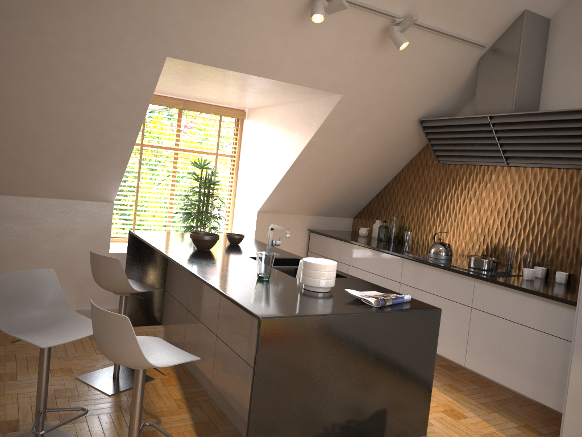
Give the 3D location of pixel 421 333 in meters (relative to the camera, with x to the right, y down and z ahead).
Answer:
(0.63, 0.65, 2.42)

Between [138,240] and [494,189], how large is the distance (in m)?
3.00

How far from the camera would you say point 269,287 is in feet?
8.35

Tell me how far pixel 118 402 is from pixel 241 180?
3040mm

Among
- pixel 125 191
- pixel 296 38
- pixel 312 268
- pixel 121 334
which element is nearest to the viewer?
pixel 121 334

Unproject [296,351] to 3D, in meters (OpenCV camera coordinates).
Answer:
(0.02, 0.64, 2.08)

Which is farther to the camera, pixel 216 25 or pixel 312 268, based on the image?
pixel 216 25

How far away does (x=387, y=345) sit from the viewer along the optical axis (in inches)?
91.3

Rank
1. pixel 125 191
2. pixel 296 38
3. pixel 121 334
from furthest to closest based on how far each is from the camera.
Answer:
pixel 125 191 → pixel 296 38 → pixel 121 334

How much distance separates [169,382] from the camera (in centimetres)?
345

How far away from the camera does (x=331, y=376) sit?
217 centimetres

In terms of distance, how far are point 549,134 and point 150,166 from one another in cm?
374

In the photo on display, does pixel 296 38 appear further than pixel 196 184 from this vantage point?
No

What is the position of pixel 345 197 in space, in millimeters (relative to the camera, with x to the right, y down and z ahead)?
(598, 7, 5491)

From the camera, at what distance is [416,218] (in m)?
5.03

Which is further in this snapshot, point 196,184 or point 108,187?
point 196,184

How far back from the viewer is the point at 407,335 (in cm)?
238

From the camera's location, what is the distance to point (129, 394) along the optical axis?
321 cm

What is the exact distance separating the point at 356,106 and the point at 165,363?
2.79 m

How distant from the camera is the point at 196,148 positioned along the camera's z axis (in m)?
5.62

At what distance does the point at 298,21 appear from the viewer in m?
3.39

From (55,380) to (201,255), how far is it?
1260mm

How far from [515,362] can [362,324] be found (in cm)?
166
